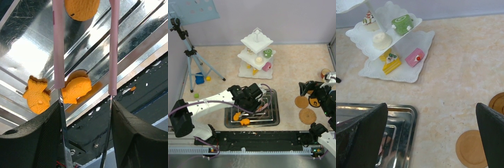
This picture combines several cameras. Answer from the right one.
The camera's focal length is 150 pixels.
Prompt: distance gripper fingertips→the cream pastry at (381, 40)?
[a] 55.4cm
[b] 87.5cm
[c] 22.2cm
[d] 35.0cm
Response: d

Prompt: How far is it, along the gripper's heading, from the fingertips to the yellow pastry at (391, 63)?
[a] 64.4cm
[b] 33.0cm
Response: b

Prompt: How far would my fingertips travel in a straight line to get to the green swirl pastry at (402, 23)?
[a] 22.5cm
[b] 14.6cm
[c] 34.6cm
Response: c

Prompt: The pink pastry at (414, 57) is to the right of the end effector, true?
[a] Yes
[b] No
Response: b

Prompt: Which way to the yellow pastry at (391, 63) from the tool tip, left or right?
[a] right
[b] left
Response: b

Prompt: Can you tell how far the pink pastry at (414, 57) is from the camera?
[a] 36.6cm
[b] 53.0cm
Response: b

